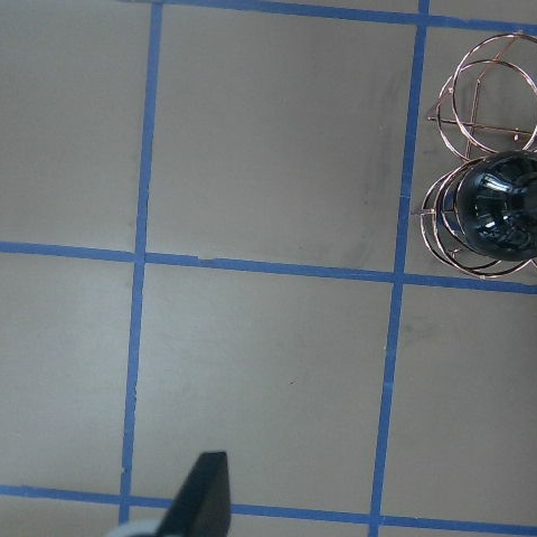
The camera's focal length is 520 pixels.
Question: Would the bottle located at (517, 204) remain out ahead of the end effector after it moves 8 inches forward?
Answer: nope

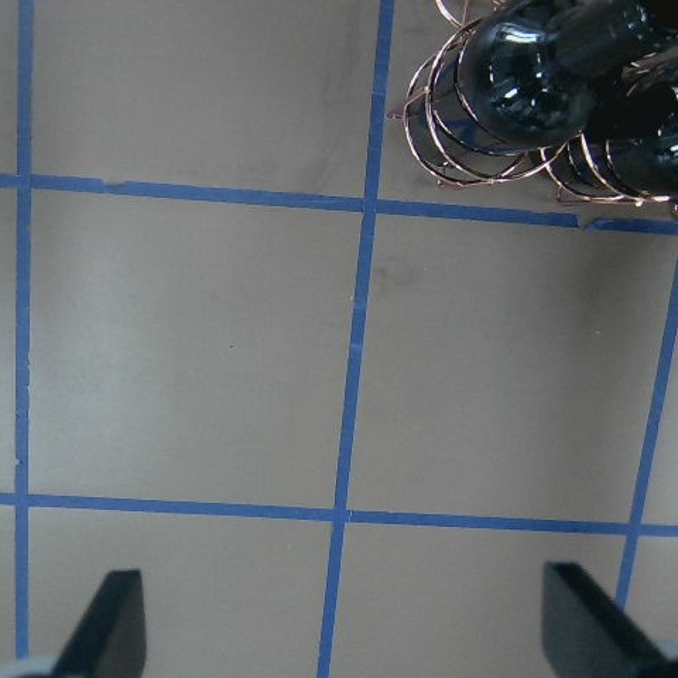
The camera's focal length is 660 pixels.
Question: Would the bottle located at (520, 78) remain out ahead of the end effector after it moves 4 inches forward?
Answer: yep

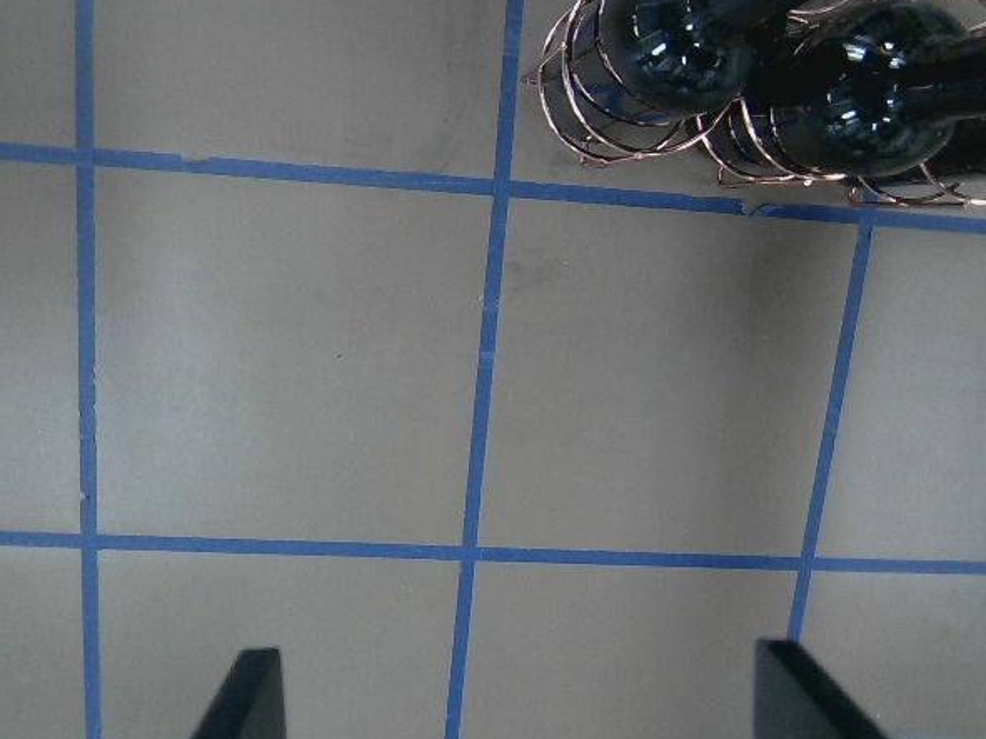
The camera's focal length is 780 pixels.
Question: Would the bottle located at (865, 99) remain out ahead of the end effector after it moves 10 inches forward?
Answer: nope

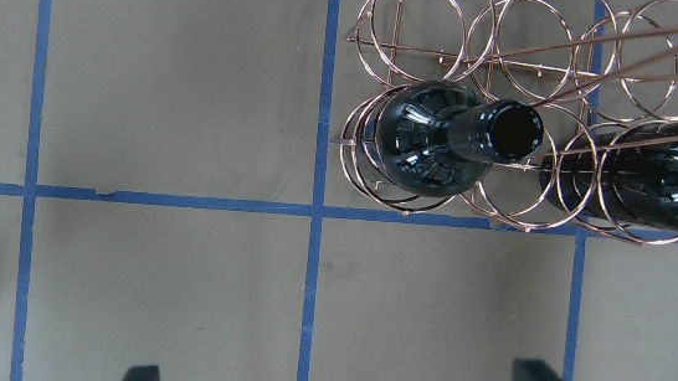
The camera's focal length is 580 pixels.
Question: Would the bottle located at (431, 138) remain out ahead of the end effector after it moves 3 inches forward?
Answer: yep

